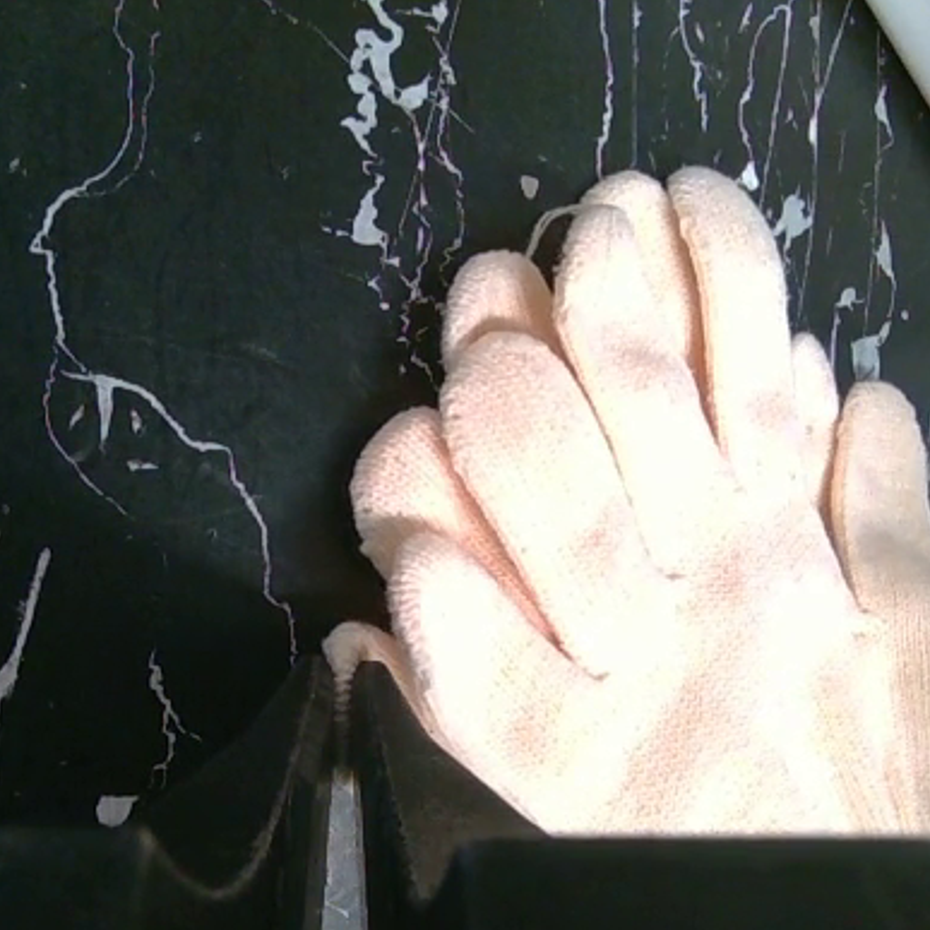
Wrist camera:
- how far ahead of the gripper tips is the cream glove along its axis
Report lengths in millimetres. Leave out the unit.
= 19
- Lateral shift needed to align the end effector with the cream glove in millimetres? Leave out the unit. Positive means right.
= 57
